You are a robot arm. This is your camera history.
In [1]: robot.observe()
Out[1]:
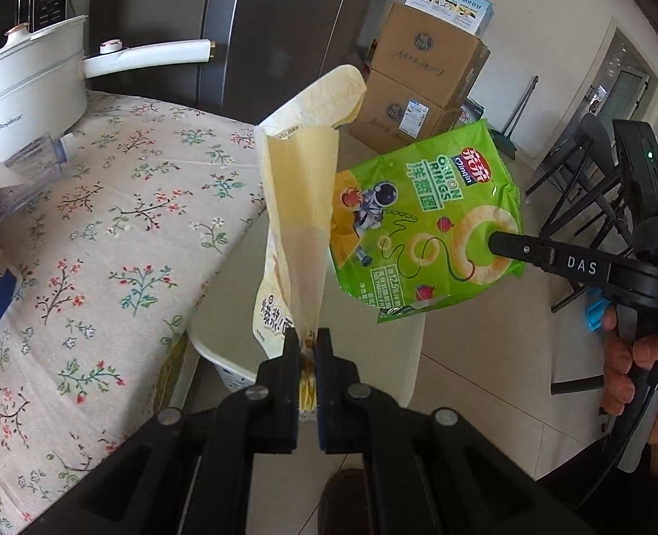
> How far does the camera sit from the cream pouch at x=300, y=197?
9.1 cm.
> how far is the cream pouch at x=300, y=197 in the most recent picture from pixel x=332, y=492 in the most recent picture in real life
46.4 cm.
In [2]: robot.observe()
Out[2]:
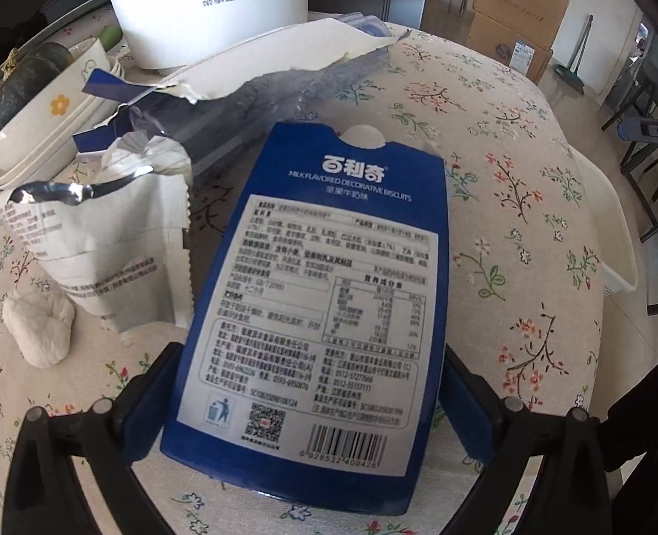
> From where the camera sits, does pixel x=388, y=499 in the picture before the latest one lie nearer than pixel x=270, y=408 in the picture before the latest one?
Yes.
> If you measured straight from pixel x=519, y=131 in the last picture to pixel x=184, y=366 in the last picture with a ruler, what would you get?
29.8 cm.
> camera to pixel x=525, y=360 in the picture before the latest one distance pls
66.5 cm.
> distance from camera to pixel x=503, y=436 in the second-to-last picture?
50.4 cm.
